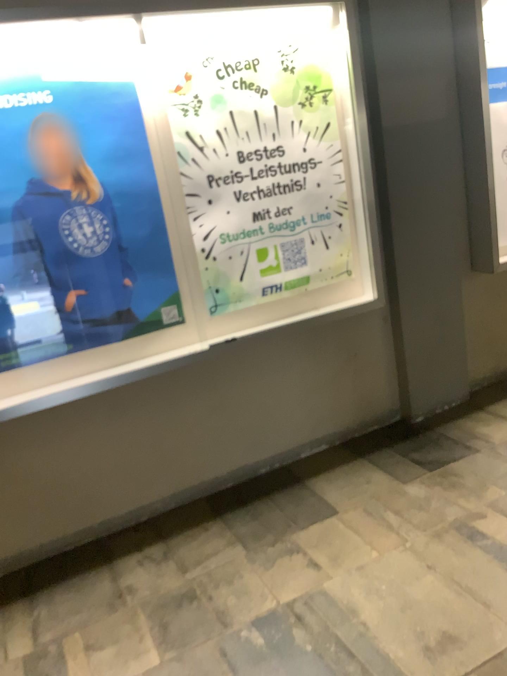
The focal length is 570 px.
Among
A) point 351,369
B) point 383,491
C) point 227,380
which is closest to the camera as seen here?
point 383,491

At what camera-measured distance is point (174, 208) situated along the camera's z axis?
253 centimetres

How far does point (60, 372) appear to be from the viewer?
243 cm

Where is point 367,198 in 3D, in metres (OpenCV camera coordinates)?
(0.58, -0.67, 2.89)

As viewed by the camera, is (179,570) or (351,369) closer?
(179,570)

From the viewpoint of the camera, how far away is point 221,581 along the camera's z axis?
7.30 feet

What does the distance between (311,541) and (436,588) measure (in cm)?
55

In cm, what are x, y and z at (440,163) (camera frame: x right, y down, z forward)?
(102, -90, 308)

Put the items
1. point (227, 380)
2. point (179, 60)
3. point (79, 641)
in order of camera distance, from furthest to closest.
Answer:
point (227, 380)
point (179, 60)
point (79, 641)

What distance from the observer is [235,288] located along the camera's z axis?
2.71 m

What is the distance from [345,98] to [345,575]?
6.99 feet

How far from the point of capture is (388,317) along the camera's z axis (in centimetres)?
316

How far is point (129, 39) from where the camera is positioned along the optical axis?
2.25 meters

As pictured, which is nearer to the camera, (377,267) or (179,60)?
(179,60)

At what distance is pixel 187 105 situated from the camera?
247cm

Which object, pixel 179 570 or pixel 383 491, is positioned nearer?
pixel 179 570

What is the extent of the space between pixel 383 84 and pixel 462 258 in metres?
1.10

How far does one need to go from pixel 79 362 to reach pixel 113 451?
47cm

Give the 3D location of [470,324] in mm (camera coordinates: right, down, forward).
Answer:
(1287, -34, 3365)

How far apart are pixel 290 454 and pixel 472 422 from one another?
1.03 metres

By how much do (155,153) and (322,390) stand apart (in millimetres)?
1484

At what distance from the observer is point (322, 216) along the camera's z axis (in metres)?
2.84

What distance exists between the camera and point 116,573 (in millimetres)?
2389
